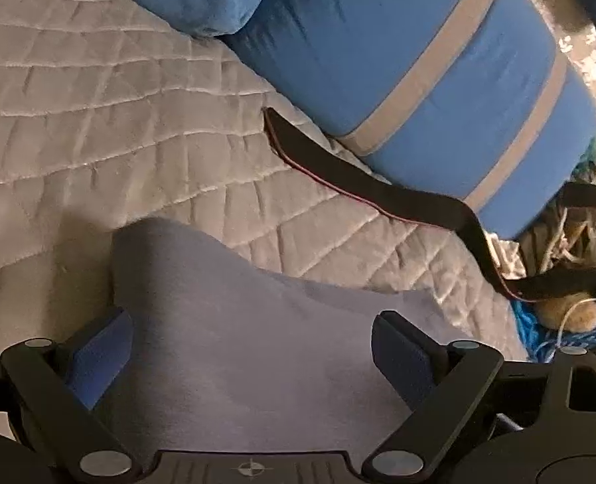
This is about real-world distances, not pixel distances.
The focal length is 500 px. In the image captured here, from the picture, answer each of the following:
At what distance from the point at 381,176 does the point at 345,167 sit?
8.9 centimetres

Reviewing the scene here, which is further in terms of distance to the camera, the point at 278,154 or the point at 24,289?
the point at 278,154

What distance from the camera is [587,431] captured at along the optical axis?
0.215 feet

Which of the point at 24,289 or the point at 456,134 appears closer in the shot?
the point at 24,289

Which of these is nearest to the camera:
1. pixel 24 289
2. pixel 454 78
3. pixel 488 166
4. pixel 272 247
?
pixel 24 289

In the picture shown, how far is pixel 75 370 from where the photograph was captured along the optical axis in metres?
0.093

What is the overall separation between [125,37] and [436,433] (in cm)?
41.4

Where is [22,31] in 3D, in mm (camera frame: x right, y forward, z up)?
(-198, 293, 150)

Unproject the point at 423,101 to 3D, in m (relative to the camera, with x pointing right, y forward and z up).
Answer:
(0.149, 0.545, 0.160)

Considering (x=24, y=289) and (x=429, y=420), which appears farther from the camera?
(x=24, y=289)

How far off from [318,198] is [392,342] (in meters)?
0.379

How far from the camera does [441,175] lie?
62.5 centimetres

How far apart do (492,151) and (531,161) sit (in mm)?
94

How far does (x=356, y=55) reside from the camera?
1.599ft

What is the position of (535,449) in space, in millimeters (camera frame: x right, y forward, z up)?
(36, 63, -32)

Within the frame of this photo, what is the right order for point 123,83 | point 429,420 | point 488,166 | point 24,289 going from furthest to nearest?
point 488,166 > point 123,83 > point 24,289 > point 429,420

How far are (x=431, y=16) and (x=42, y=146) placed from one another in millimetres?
422

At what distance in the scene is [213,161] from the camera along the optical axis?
391 mm

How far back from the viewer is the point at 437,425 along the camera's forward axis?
71 millimetres

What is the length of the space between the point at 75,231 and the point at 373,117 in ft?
1.264

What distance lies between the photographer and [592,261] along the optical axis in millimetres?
748

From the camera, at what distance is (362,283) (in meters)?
0.485

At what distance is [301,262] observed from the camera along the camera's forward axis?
16.88 inches
